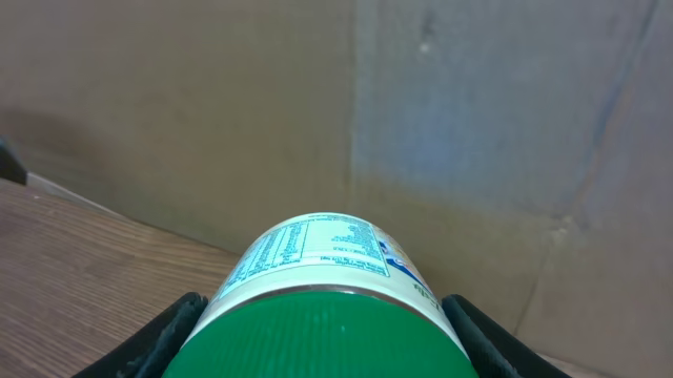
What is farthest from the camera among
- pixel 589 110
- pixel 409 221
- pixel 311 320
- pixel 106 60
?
pixel 106 60

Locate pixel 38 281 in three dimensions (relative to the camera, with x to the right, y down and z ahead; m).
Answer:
(-0.294, 0.094, 0.337)

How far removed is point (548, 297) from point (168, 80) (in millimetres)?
349

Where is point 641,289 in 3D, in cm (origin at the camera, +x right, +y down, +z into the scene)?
(18.9, 6.2, 20.7)

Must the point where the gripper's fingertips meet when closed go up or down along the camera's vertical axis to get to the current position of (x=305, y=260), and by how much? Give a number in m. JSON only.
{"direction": "up", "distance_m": 0.018}

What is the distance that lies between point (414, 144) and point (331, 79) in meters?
0.069

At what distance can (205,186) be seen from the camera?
345 millimetres

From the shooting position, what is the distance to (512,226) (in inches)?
8.71

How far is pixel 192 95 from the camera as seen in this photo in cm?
29.3

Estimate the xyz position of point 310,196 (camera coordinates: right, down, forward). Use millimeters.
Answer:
(-19, 8, 284)

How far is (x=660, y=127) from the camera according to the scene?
16.5 centimetres

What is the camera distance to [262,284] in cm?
7.5

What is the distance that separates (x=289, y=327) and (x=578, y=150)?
19.2 cm

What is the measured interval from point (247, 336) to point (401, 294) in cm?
3.3

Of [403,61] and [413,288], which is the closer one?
[413,288]

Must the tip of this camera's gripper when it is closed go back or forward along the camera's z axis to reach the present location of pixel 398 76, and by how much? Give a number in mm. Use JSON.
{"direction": "forward", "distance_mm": 111}

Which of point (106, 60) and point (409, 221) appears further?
point (106, 60)

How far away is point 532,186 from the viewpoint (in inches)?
8.02

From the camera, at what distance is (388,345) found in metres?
0.061

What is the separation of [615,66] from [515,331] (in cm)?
19.7

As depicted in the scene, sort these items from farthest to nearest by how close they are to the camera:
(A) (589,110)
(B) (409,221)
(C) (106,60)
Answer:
(C) (106,60) → (B) (409,221) → (A) (589,110)

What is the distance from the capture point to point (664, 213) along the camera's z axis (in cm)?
18.2

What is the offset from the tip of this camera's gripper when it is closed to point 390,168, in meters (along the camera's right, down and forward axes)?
(0.040, -0.048, 0.144)

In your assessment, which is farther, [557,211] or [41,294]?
[41,294]

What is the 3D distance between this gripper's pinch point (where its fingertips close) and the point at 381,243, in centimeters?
2.4

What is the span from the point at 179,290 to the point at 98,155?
0.789ft

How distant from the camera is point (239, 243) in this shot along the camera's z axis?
36.6 centimetres
